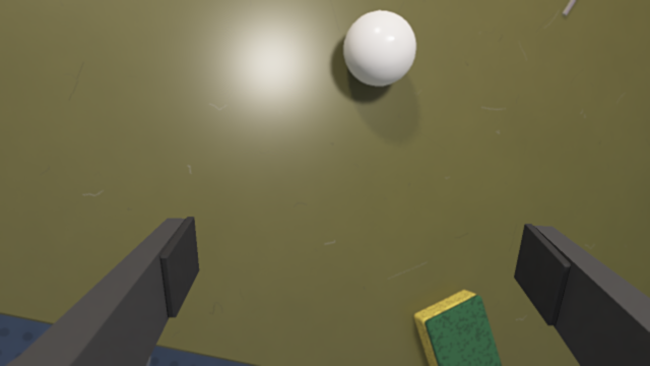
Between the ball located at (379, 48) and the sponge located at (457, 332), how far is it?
About 24.5cm.
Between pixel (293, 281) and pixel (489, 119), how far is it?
About 23.6cm.
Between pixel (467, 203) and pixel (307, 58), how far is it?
About 19.7cm.
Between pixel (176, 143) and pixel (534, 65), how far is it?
About 34.4cm.
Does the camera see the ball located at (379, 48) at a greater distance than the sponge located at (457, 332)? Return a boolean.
False
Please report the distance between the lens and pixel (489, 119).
Its depth is about 41.6cm.
